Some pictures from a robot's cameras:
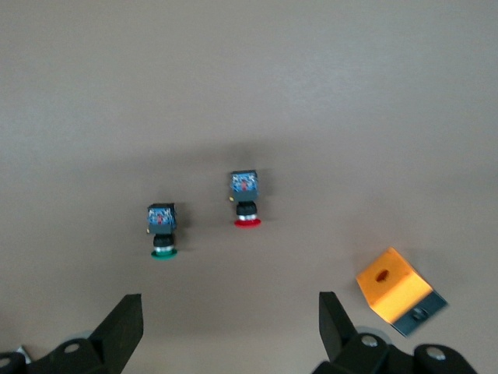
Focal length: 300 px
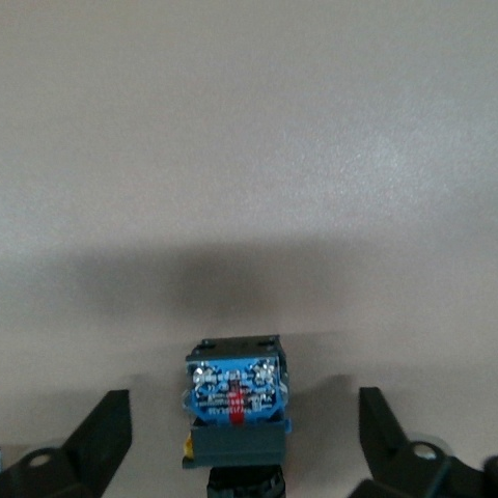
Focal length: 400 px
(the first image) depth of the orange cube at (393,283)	38.0 centimetres
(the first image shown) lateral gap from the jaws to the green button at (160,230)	Left 11.5 centimetres
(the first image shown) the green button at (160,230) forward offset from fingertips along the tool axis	26.4 centimetres
